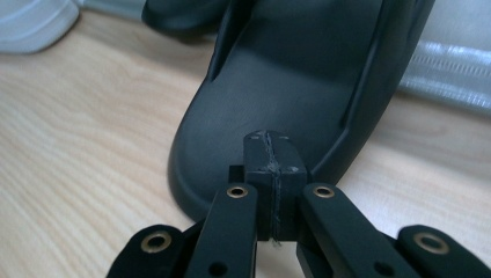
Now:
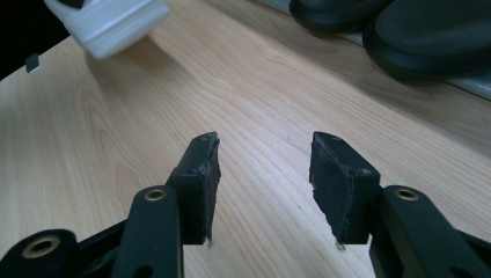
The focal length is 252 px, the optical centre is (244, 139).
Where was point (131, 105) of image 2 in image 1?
out of view
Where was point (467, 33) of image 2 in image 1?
[310, 15]
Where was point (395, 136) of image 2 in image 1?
hidden
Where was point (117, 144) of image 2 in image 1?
out of view
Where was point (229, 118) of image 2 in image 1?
[92, 159]
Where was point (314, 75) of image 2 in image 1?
[184, 87]
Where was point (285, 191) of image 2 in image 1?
hidden
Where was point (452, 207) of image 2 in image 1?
hidden
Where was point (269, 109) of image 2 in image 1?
[137, 137]
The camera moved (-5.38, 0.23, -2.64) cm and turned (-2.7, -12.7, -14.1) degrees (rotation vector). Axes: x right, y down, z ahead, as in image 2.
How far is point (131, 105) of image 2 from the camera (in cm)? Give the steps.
In image 1: out of view, so can't triangulate
Depth by eye ≈ 27.5 cm
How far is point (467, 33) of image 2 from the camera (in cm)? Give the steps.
In image 1: (310, 15)
Lens distortion: small
Without the rotation = (310, 15) rotated by (2.7, 12.7, 14.1) degrees = (412, 16)
Shift in x = 412 − 467 = -55 px
Pixels from centre = 412 − 244 = 168 px
Depth = (focal length × move right − pixels from centre × move ahead) / shift = (252 × (-5.38) − 168 × (-2.64)) / (-55) = (-1355.76 − (-443.52)) / (-55) = -912.24 / (-55) = 16.6 cm
